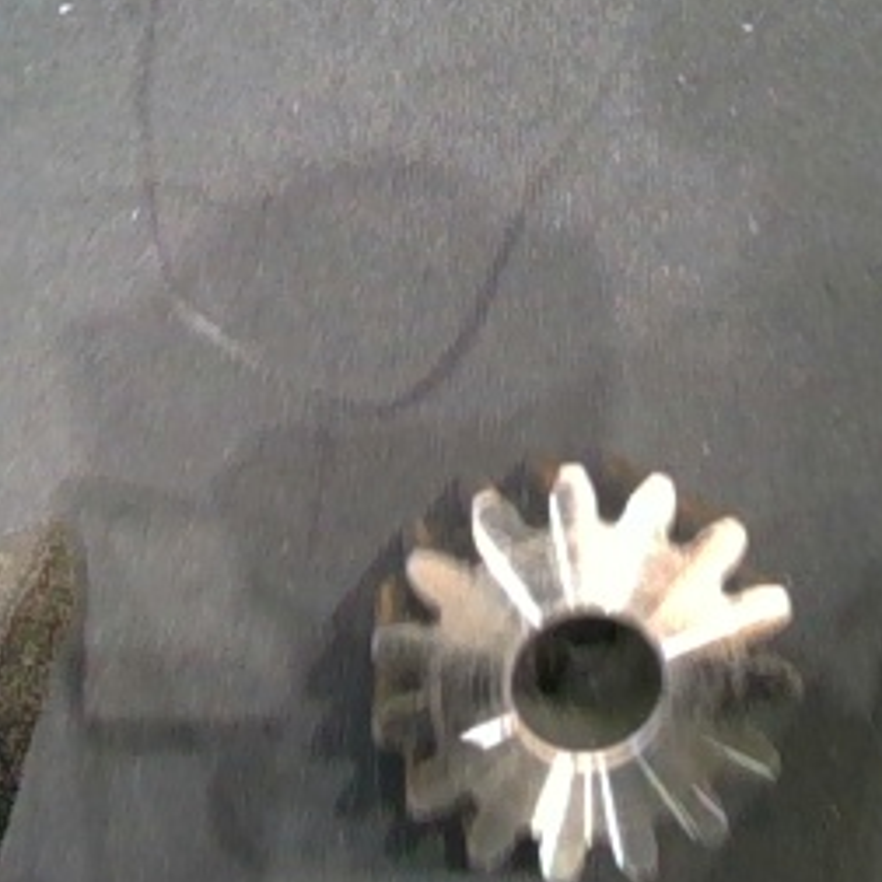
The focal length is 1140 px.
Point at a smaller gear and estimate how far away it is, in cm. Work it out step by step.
Position in the image: (582, 673)
Opposite edges: (379, 677), (789, 677)
Size in pixels = 789 − 379 = 410 px
True size ≈ 4.0 cm
Depth = focal length × true size / size in pixels = 1140 × 4.0 / 410 = 11.1 cm
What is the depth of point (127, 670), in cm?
13.5
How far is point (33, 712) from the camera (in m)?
0.12
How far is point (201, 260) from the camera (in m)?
0.13
